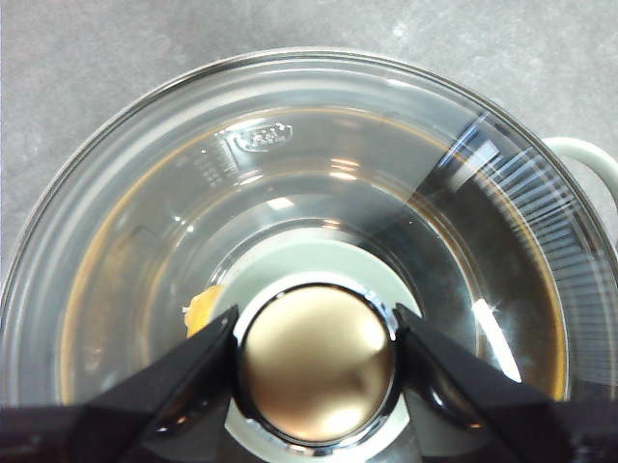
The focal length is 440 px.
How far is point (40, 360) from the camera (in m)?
0.17
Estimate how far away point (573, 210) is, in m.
0.18
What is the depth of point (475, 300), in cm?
20.2
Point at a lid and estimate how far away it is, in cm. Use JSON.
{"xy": [266, 168], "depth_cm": 20.7}
